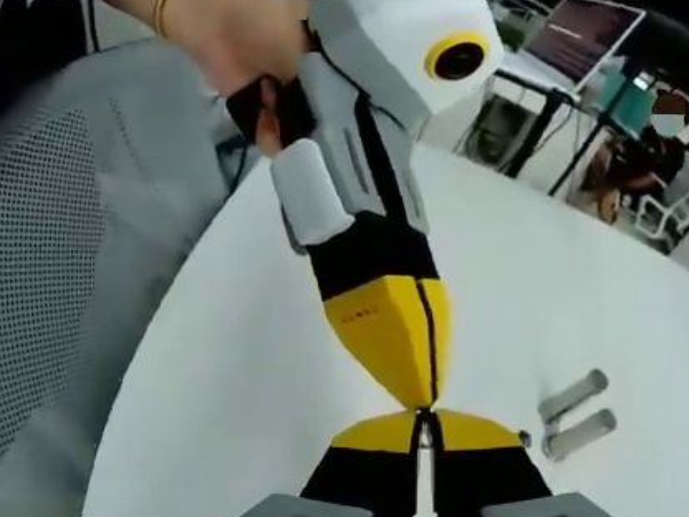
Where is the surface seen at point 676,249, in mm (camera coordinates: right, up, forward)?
(3211, 86, 2297)

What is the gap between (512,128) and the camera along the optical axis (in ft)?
6.600

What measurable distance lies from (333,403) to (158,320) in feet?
0.459

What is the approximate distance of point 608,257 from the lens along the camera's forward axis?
467 mm

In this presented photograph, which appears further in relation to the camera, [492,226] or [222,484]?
[492,226]

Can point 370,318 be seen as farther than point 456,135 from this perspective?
No

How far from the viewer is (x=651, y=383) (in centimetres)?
28.6

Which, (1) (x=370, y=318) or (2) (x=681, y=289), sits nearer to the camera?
(1) (x=370, y=318)

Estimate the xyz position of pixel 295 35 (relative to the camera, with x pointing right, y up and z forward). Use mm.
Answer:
(-24, 91, 123)

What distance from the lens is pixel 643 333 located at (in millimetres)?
349

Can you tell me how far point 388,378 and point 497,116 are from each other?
2396mm

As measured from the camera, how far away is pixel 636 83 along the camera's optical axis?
44.88 inches

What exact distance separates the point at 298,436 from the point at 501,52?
239mm

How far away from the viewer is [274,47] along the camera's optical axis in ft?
0.421

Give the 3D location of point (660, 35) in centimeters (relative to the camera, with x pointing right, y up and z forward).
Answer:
(149.4, 114.7, 93.0)

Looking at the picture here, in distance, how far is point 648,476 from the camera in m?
0.195

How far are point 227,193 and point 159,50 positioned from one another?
0.163 meters

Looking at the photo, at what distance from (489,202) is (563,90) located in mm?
296

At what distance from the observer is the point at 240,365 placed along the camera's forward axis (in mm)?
227

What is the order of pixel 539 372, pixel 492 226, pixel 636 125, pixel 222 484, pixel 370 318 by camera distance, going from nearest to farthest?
pixel 370 318 → pixel 222 484 → pixel 539 372 → pixel 492 226 → pixel 636 125

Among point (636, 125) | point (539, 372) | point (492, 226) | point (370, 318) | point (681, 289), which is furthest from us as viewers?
point (636, 125)

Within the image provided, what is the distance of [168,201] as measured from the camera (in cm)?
28.6

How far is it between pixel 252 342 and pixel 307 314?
0.164ft
